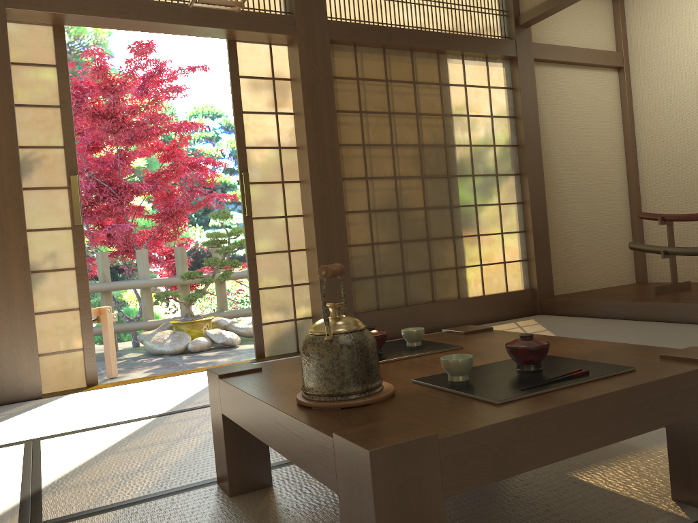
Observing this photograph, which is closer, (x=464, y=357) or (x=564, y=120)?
(x=464, y=357)

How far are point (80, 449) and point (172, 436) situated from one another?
0.34m

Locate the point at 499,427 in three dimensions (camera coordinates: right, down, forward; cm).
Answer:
(26, 29, 105)

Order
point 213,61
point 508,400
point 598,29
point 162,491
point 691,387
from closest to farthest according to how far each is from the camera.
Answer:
point 508,400
point 691,387
point 162,491
point 598,29
point 213,61

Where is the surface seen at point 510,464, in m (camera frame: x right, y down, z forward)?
(0.28, 0.35, 1.05)

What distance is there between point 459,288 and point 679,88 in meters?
2.77

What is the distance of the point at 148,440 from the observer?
7.73ft

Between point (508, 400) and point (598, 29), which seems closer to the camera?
point (508, 400)

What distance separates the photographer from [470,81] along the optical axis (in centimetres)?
505

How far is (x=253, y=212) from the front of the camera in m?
4.26

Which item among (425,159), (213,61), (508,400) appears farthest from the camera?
(213,61)

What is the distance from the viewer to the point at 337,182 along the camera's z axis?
4.35 meters

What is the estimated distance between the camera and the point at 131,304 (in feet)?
32.0

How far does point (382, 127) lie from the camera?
4645mm

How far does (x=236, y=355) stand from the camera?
5.11m

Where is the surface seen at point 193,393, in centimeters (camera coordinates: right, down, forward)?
(-82, 70, 317)

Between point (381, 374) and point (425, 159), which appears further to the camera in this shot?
point (425, 159)

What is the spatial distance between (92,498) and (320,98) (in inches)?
125

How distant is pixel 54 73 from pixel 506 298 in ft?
12.2

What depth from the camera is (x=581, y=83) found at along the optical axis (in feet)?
18.5

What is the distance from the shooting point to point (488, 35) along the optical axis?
516 cm

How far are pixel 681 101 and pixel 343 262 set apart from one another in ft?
11.5

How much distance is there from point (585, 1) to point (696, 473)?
5.41 metres
